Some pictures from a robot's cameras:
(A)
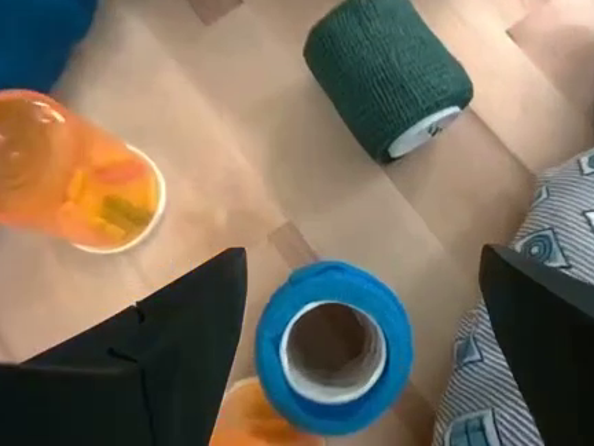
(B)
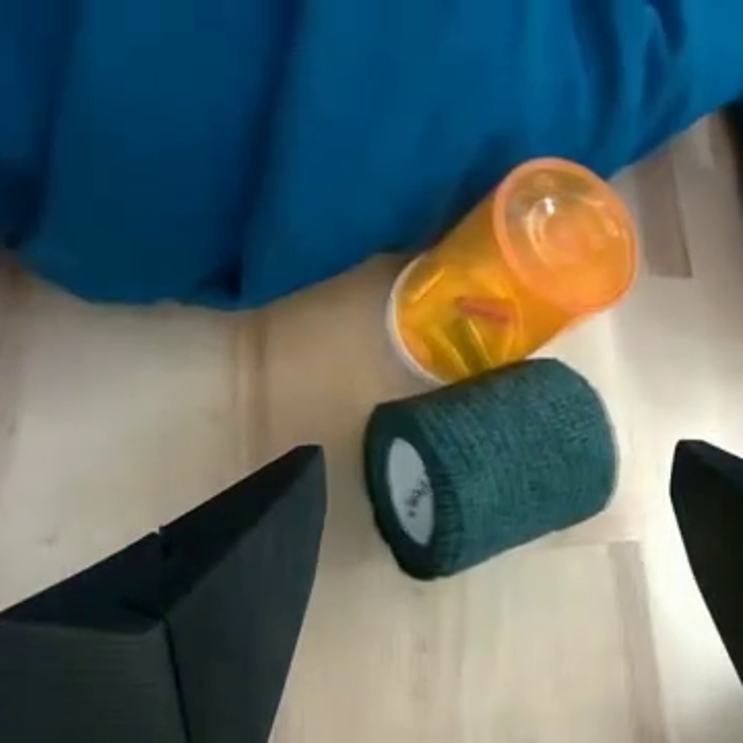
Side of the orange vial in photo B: right.
